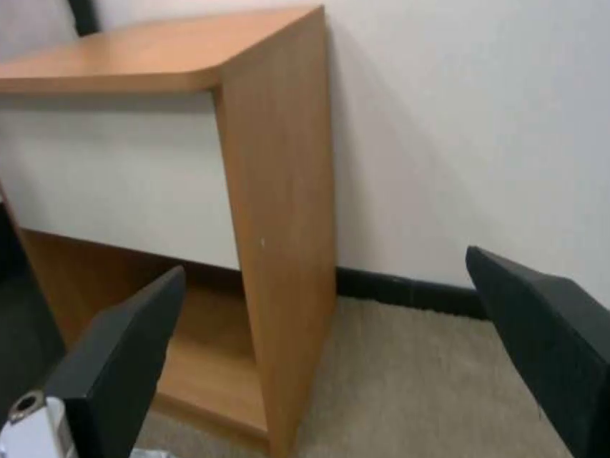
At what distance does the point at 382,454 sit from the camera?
1.771ft

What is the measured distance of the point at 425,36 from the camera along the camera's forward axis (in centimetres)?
54.0

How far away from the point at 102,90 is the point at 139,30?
0.307 meters

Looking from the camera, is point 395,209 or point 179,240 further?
point 395,209

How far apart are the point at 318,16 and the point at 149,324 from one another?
51.0 cm

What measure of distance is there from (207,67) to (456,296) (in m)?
0.602

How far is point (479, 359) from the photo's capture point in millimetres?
640

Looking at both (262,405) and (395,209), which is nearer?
(262,405)

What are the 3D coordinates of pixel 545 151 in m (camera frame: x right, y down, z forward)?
(0.381, -0.092, 0.553)

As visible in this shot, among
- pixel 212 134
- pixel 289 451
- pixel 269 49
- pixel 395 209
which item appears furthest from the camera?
pixel 395 209

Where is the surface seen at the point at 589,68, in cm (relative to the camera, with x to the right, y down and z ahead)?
(40.2, -17.0, 49.5)

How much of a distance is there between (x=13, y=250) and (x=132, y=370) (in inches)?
25.96

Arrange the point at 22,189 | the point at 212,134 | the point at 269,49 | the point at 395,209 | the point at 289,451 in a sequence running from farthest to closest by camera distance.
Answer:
the point at 395,209 → the point at 289,451 → the point at 22,189 → the point at 269,49 → the point at 212,134

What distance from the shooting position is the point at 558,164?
55.5cm

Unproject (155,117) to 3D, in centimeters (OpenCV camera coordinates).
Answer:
(-14.5, -8.1, 33.5)

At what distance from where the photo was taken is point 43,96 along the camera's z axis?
0.371 metres

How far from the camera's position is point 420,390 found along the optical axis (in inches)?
24.03

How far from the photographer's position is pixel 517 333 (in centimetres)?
10.0

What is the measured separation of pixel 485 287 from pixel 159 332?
0.104 m

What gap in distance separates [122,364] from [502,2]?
586mm

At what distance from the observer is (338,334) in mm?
712

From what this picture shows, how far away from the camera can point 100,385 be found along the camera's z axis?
0.074m
